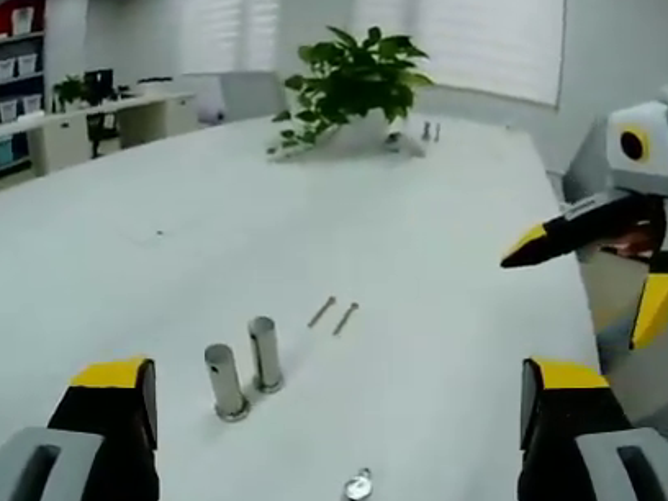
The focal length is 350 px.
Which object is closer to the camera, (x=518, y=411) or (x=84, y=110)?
(x=518, y=411)

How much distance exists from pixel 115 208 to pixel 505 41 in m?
2.469

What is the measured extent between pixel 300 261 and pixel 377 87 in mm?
630

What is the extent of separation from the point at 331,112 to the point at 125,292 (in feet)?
2.309

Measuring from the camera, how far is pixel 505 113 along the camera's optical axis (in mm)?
2088

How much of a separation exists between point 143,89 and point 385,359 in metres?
3.902

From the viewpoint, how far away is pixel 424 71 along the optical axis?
224.8cm

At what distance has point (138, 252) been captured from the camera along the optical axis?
16.49 inches

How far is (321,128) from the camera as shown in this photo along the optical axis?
2.745 feet

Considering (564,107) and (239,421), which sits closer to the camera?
(239,421)

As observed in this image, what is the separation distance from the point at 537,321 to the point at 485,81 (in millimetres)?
2295

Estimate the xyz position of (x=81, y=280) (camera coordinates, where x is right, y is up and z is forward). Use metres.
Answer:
(-0.313, -0.047, 0.346)

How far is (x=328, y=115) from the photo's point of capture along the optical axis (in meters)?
0.850

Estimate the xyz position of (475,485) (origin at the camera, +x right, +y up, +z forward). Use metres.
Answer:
(0.096, -0.165, 0.184)

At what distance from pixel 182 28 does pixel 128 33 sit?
5.111 feet

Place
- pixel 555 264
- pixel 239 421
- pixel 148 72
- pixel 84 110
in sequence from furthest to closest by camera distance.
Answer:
pixel 148 72 → pixel 84 110 → pixel 555 264 → pixel 239 421

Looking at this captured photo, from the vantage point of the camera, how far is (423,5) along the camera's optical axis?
2.020 meters

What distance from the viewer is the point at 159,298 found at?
0.343 meters

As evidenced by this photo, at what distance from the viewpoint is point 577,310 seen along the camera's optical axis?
347mm

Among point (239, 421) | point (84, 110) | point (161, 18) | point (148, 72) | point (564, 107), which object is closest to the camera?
point (239, 421)

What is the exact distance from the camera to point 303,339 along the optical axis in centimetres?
31.4

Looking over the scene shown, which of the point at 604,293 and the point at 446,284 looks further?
the point at 604,293

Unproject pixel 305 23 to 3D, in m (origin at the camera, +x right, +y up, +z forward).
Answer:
(-0.250, 1.951, 2.529)
